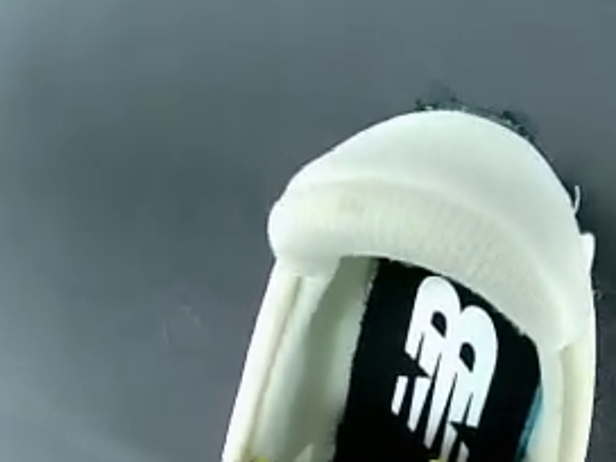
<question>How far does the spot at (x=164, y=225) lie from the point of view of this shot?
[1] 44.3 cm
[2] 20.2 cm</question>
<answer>2</answer>
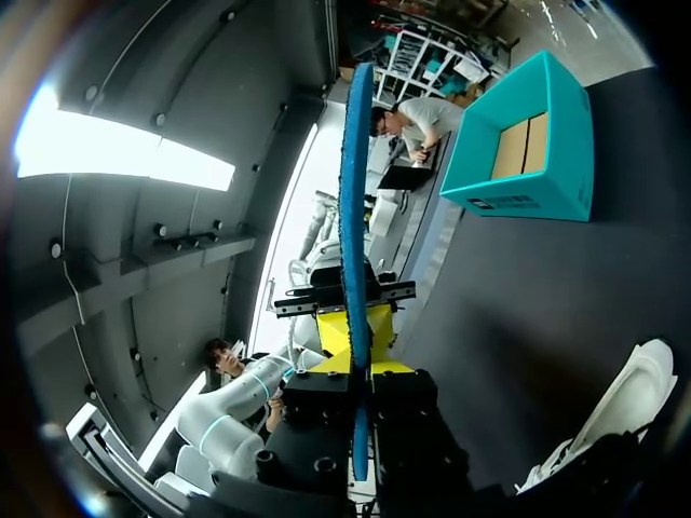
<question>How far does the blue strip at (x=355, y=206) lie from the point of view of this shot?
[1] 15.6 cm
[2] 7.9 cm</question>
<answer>2</answer>
